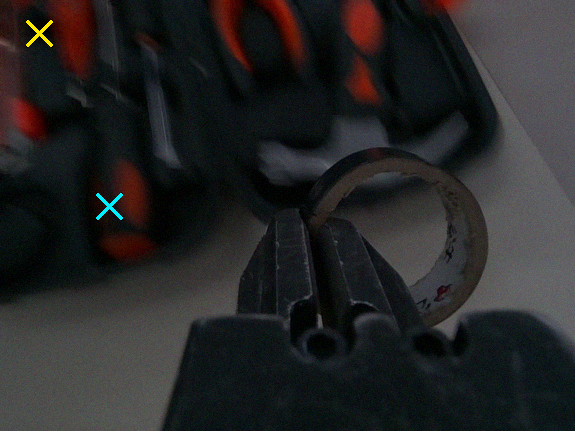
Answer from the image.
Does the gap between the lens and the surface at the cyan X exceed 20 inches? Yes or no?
no
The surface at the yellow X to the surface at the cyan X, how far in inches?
about 5.2 inches
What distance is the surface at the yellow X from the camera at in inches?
about 8.5 inches
